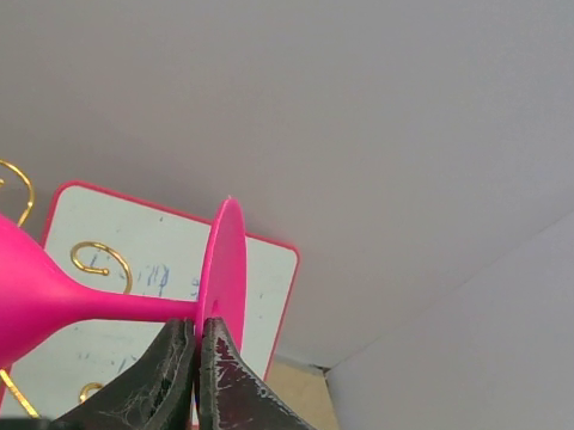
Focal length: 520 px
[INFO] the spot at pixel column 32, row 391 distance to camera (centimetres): 55.1
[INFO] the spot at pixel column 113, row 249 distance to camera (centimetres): 60.0
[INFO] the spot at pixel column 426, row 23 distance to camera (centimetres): 62.0
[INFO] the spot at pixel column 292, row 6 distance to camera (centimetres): 56.6
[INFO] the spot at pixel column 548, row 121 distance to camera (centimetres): 77.8
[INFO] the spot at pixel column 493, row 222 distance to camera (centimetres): 92.1
